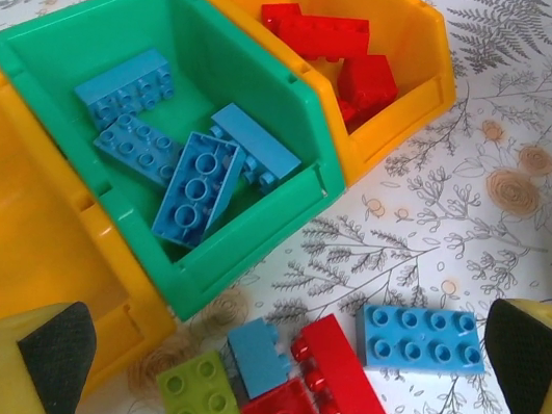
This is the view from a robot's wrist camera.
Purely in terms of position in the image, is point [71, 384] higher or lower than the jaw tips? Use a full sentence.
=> In the image, point [71, 384] appears lower than the jaw tips.
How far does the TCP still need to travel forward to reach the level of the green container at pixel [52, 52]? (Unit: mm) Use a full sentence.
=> Depth-wise, along the approach, the green container at pixel [52, 52] lies in front of the fingers by 174 mm.
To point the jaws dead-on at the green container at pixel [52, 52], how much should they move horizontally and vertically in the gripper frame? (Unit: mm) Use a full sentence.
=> Aligning the claw with the green container at pixel [52, 52] in the tool frame takes 137 mm to the left and 32 mm up.
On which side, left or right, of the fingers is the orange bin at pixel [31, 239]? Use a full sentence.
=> Relative to my fingers, the orange bin at pixel [31, 239] is on my left.
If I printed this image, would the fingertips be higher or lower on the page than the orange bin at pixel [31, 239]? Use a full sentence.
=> In the image, the fingertips appear lower than the orange bin at pixel [31, 239].
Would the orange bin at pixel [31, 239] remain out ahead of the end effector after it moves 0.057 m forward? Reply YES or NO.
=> YES.
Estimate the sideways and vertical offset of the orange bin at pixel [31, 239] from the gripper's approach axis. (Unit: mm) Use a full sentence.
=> To center the orange bin at pixel [31, 239] on the tool axis, the gripper moves 151 mm to the left and 69 mm down.
